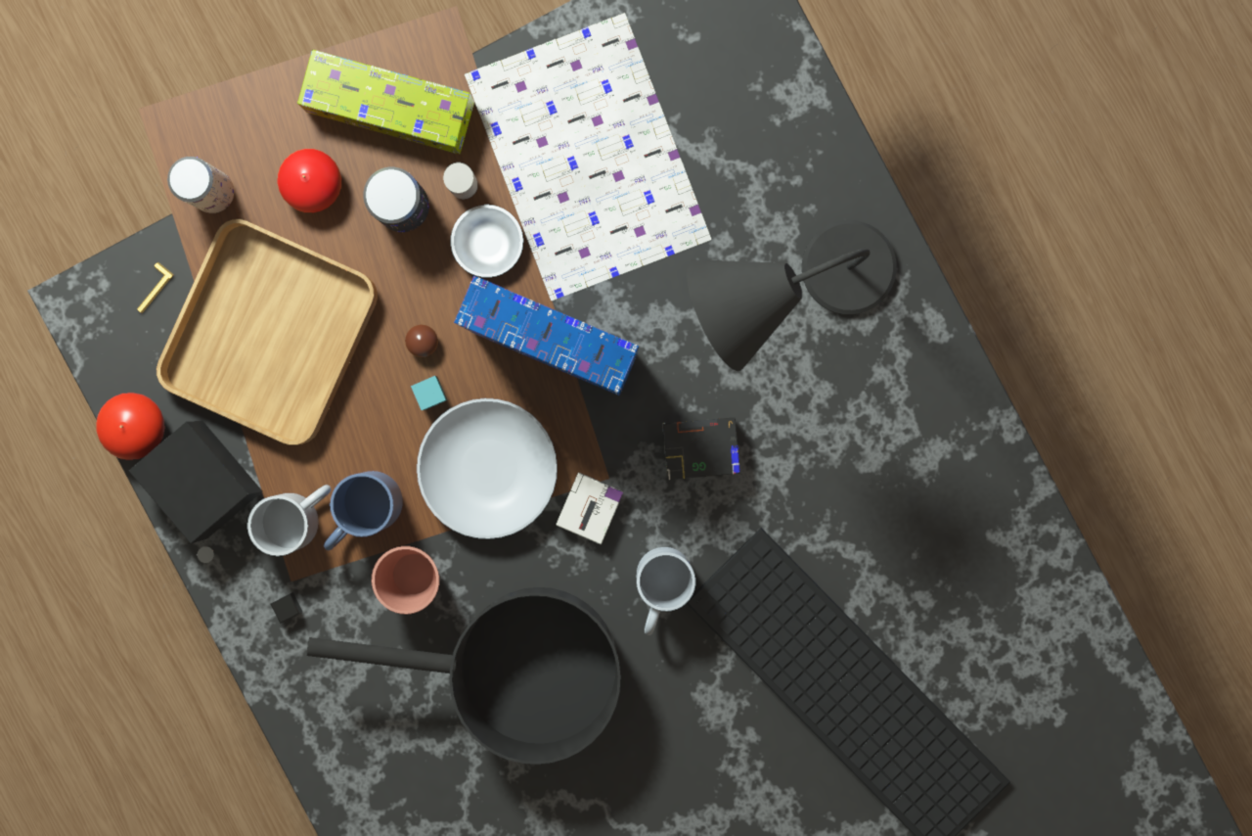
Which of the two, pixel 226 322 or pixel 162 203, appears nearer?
pixel 226 322

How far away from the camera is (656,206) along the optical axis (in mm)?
2461

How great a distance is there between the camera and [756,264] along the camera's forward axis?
6.731 ft

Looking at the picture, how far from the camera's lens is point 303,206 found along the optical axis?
2406 millimetres

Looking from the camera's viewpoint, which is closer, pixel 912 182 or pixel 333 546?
pixel 333 546

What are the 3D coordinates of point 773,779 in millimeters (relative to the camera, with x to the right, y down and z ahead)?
(180, 443, 2462)

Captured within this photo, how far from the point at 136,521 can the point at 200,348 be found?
2.388ft

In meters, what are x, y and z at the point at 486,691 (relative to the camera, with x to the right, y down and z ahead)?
(-0.170, 0.334, 2.457)

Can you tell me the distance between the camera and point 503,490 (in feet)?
8.06

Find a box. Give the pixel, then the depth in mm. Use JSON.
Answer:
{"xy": [590, 508], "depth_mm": 2430}

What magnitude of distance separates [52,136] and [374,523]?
1032mm

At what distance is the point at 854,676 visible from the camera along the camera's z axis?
2.45 m

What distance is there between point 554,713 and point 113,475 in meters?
0.99

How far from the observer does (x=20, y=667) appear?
310.2 cm

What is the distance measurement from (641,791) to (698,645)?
19.2 cm

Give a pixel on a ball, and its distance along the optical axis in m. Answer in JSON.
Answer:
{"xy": [422, 341], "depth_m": 2.421}

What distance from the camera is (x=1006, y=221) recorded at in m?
3.10

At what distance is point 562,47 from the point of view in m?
2.46

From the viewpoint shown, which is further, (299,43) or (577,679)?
(299,43)
